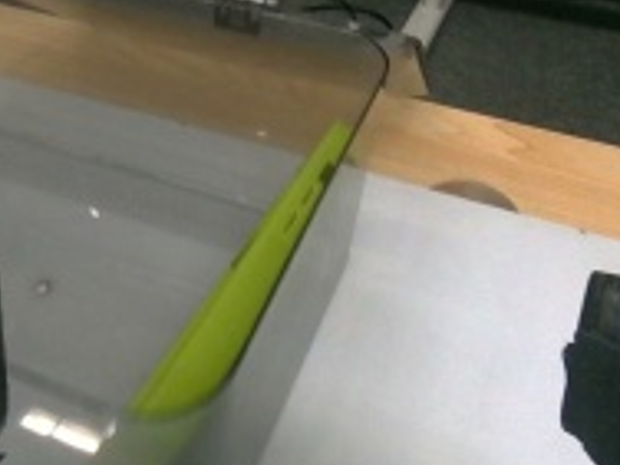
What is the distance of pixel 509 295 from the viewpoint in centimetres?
31.2

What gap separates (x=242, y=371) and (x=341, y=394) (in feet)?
0.365

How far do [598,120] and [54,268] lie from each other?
1.369m

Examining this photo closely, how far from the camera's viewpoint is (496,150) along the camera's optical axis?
412 millimetres

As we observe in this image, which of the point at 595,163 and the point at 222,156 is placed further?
the point at 595,163

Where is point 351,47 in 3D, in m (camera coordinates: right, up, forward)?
(0.014, 0.066, 0.266)

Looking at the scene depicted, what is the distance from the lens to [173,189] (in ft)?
1.115

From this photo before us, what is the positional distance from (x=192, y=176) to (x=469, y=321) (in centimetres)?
14.3

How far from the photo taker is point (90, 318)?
0.283 meters

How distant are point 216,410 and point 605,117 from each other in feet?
4.848

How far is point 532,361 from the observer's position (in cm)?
28.9

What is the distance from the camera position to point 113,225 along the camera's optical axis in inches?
12.59

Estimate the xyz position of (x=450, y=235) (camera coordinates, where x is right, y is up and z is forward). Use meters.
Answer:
(0.061, -0.002, 0.334)

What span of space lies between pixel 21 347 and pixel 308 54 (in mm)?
159

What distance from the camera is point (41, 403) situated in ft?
0.532

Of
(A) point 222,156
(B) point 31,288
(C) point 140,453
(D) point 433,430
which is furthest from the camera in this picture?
(A) point 222,156

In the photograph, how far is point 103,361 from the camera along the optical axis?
0.269 metres

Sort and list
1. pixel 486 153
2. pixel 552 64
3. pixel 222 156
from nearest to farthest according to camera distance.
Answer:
pixel 222 156 → pixel 486 153 → pixel 552 64

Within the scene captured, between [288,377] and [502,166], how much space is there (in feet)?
0.678

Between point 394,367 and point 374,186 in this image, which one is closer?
point 394,367

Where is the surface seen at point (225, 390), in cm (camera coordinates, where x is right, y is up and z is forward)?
(-1.9, -3.6, 15.8)

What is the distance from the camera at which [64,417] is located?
163 millimetres

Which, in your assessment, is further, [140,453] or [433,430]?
[433,430]
